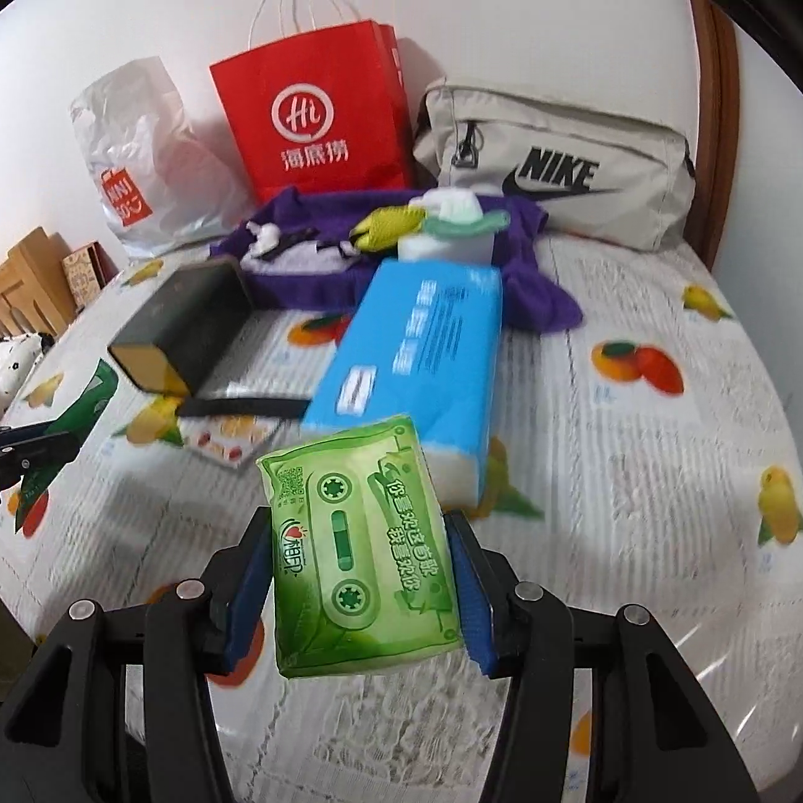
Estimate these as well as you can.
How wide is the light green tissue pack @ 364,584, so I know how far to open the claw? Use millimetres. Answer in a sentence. The true width of the light green tissue pack @ 364,584 is 48 millimetres.
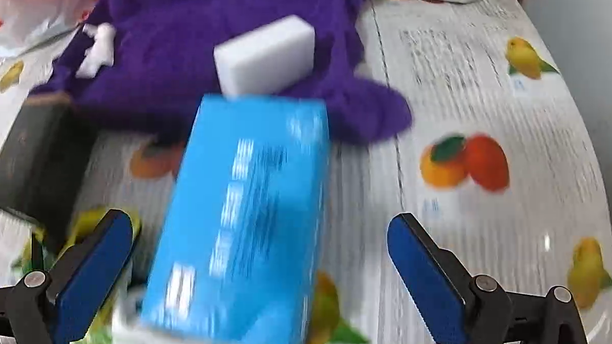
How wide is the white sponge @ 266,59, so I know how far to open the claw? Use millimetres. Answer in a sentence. The true width of the white sponge @ 266,59 is 55 millimetres.
